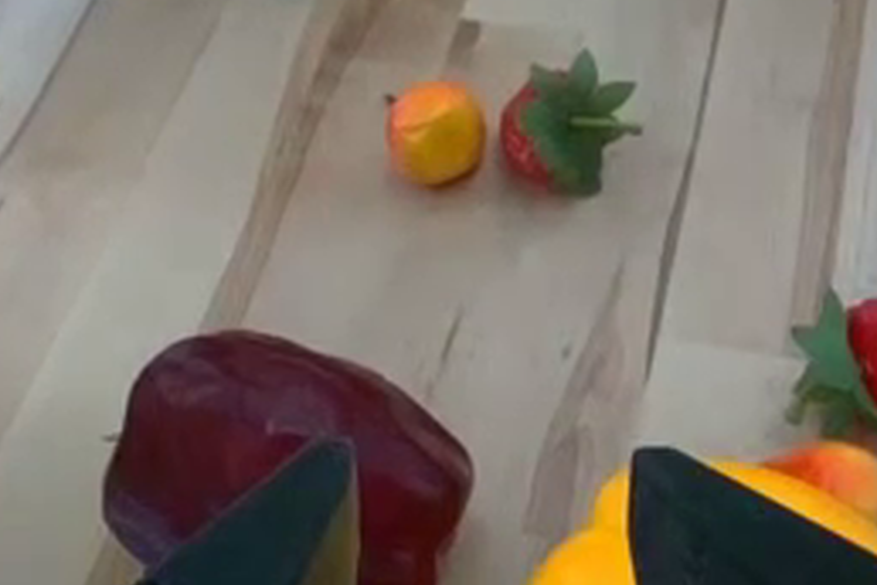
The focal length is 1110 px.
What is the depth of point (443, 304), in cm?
32.0
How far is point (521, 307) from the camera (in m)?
0.315
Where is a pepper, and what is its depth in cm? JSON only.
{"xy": [236, 392], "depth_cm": 24.4}
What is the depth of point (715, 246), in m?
0.315
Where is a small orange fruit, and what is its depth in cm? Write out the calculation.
Location: (433, 134)
Edge pixels: (436, 83), (436, 185)
Size in the image = 185 - 83 = 102 px
True size: about 3.0 cm
Distance from the camera = focal length * true size / size in the image = 1110 * 3.0 / 102 = 32.6 cm
